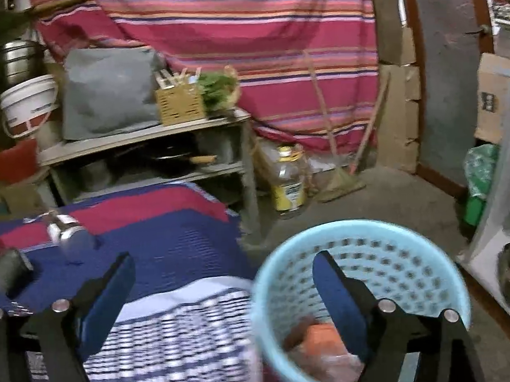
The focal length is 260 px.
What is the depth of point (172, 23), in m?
0.993
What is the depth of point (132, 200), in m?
0.487
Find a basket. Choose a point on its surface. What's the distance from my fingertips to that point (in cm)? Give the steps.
Where the fingertips would meet: pixel (224, 253), depth ≈ 12.9 cm
Basket: pixel (181, 102), depth ≈ 84.2 cm
Ahead = object depth - fingertip depth = 84.2 - 12.9 = 71.3 cm
Right of the fingertips ≈ -14.4 cm
Down from the fingertips ≈ -31.4 cm
Total distance = √(ahead² + right² + down²) = √(71.3² + (-14.4)² + (-31.4)²) = 79.2 cm
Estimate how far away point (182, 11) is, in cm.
97.8
